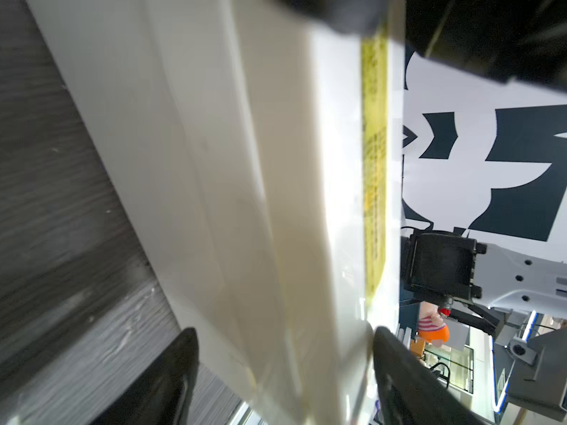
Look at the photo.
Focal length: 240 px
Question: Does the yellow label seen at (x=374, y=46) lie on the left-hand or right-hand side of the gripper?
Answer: Right

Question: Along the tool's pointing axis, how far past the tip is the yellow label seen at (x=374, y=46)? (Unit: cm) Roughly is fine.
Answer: Around 1 centimetre

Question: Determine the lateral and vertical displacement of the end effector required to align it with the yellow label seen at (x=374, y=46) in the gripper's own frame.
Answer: Right: 2.5 cm, up: 9.5 cm

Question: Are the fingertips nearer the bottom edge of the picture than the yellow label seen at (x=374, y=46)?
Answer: Yes

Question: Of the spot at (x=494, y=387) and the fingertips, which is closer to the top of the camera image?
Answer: The fingertips

